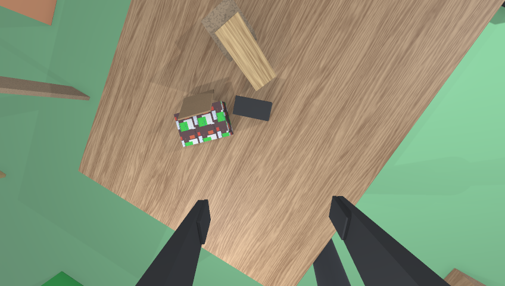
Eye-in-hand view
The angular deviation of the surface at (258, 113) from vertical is 90 deg.
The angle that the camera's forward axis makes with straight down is 13 deg.
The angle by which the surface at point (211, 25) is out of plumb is 90 deg.
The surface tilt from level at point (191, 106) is 46 deg.
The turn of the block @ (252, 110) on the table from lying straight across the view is 11 deg.
